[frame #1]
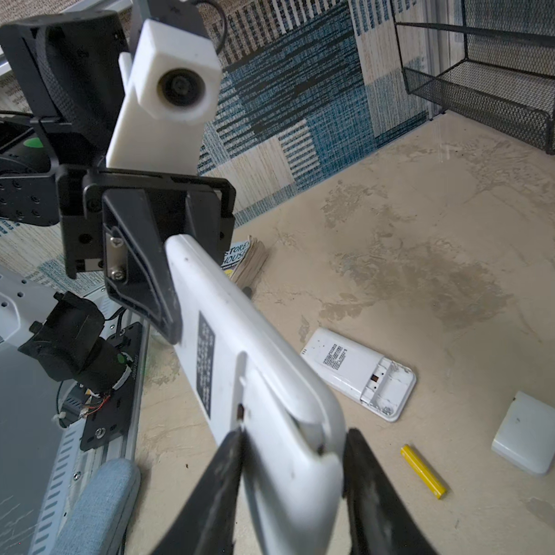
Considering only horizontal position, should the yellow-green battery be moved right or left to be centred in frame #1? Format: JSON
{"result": "left"}
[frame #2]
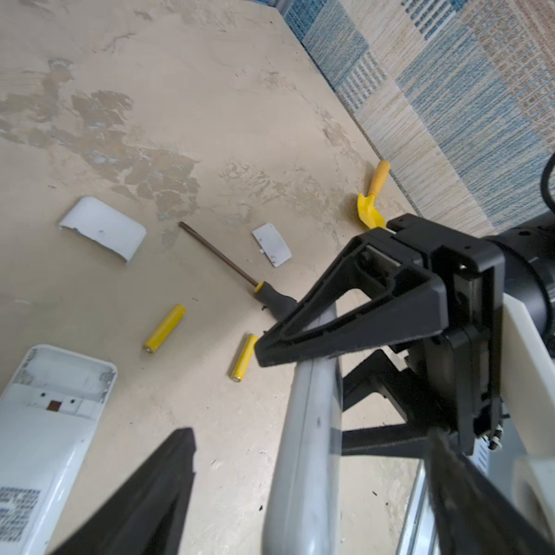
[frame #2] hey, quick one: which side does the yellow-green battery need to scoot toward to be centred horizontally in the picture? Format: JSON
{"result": "right"}
